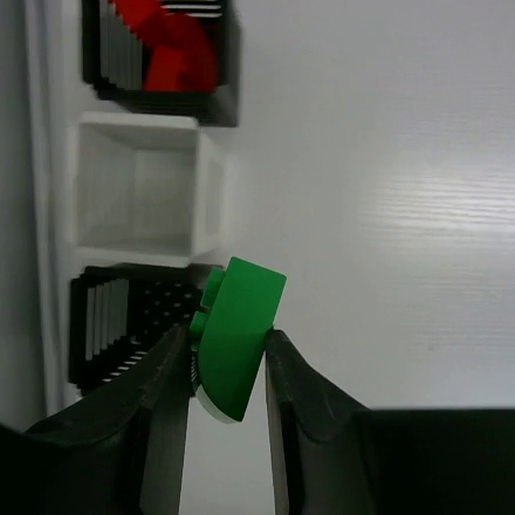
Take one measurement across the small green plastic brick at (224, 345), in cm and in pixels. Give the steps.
Real size ≈ 4.3 cm
Edges: (208, 397), (251, 264)
Size in pixels = √((251 − 208)² + (397 − 264)²) = 140 px
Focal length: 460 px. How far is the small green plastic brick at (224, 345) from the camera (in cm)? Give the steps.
Distance = focal length × real size / size in pixels = 460 × 4.3 / 140 = 14.1 cm
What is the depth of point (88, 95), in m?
0.367
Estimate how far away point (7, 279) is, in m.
0.436
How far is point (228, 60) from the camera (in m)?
0.265
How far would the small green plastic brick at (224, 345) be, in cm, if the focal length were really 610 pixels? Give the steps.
Distance = focal length × real size / size in pixels = 610 × 4.3 / 140 = 18.7 cm
